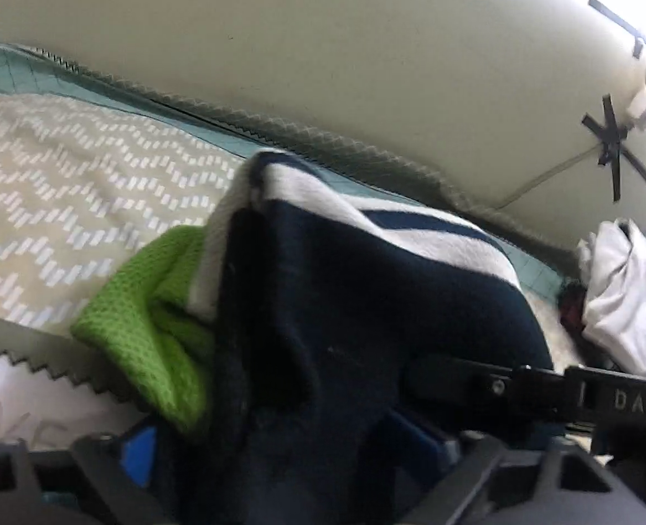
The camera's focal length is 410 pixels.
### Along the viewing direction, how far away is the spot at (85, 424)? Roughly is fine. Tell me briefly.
Roughly 13 cm.

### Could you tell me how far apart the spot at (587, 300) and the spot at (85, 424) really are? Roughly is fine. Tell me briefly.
Around 53 cm, point to point.

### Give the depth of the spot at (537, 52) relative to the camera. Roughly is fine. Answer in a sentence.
That's 46 cm.

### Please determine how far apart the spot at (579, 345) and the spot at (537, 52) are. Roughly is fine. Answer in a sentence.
They're about 39 cm apart.

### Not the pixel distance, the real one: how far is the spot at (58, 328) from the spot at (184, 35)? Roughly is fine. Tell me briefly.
Around 37 cm, point to point.

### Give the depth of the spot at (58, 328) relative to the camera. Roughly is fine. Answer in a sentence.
It's 15 cm away.

